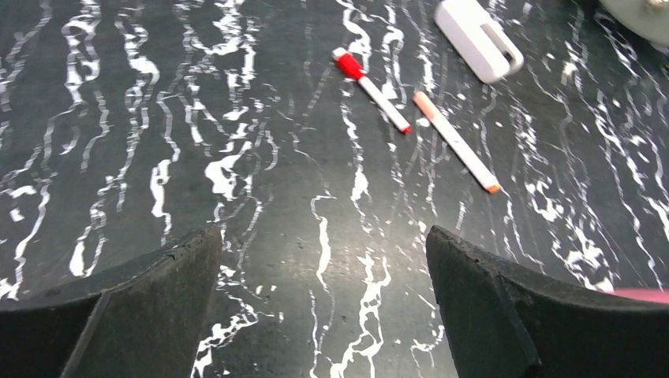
The orange-tipped marker near (444, 127) lies roughly 0.237 m from the fingertips.
Measured from the fingertips, the red-capped marker near (349, 66) is 0.246 m away.
